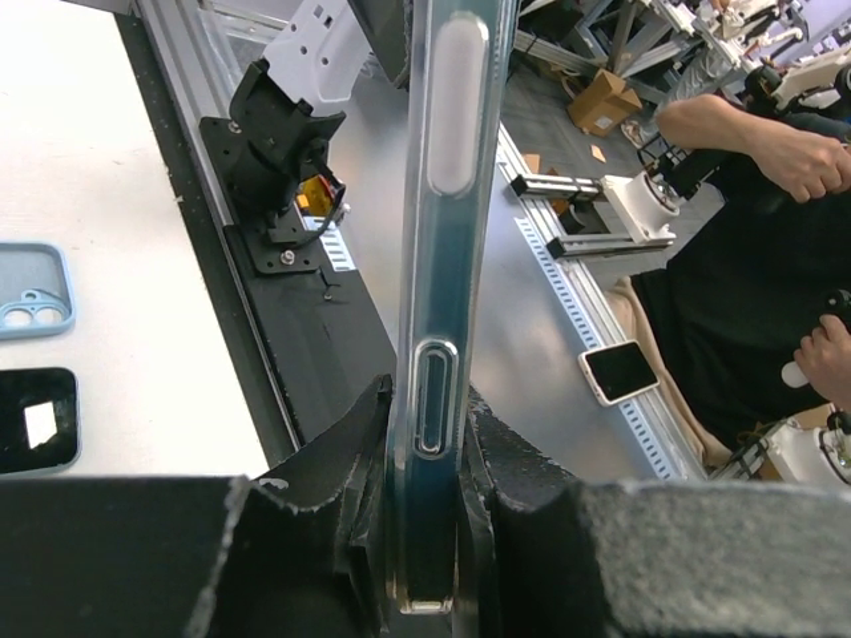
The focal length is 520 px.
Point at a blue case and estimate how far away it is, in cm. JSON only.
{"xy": [36, 295], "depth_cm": 35.7}
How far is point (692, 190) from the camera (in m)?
0.92
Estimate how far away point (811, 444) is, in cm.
84.4
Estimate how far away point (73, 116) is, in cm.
44.1
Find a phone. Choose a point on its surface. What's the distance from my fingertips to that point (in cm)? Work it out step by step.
Where the fingertips would meet: at (426, 387), depth ~ 14.9 cm
Phone: at (618, 372), depth ~ 74.0 cm
Ahead = object depth - fingertip depth = 74.0 - 14.9 = 59.1 cm
Right of the fingertips ~ 27.4 cm
Down from the fingertips ~ 5.2 cm
Total distance = sqrt(ahead**2 + right**2 + down**2) = sqrt(59.1**2 + 27.4**2 + 5.2**2) = 65.3 cm
